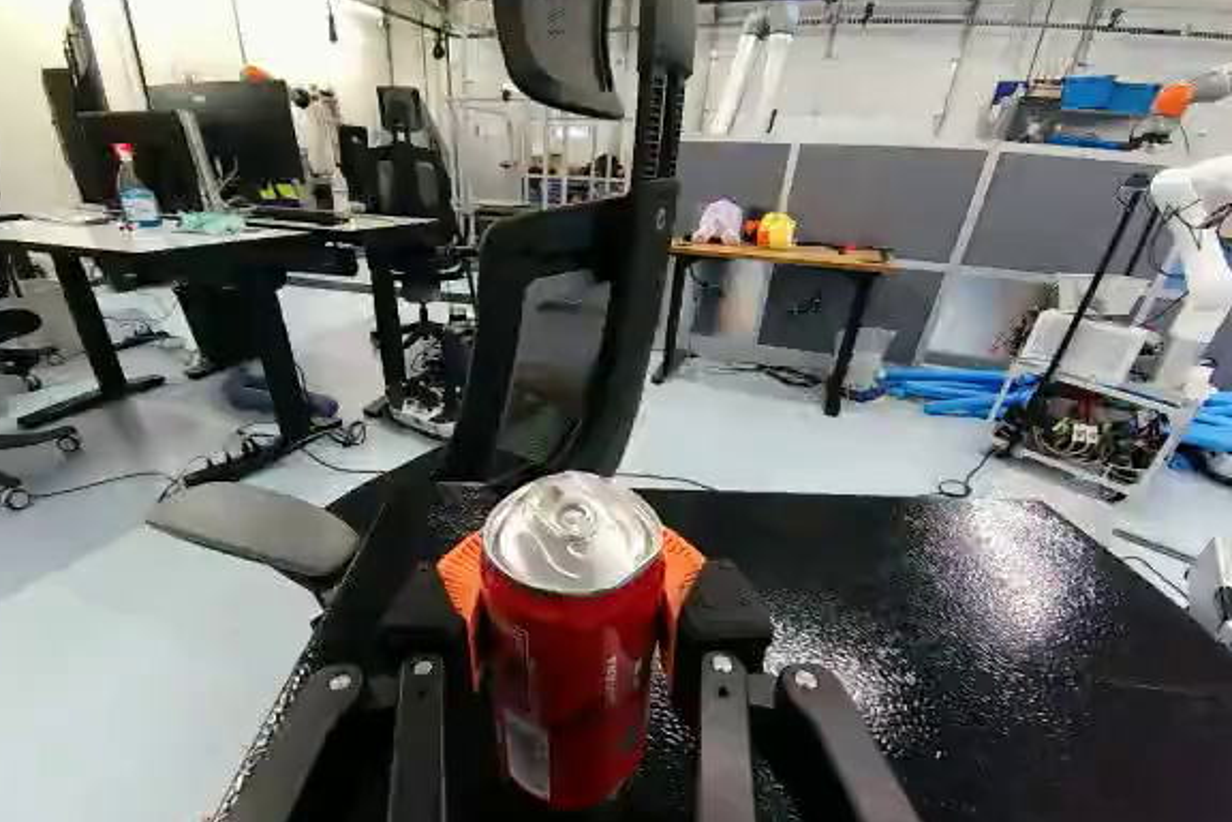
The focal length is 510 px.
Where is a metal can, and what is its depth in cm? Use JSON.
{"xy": [574, 568], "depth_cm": 13.9}
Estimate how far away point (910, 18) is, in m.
5.539
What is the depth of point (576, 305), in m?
0.468
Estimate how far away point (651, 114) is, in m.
0.429
